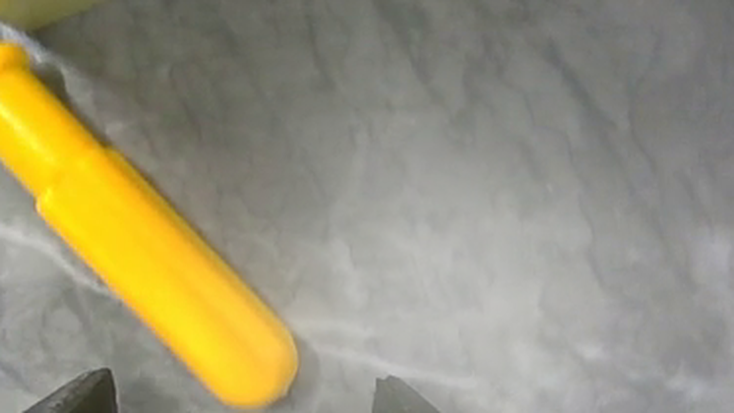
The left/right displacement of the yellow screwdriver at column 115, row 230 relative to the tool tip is 2.2 centimeters to the left.
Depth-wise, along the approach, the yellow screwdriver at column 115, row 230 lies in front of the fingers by 1.6 centimeters.
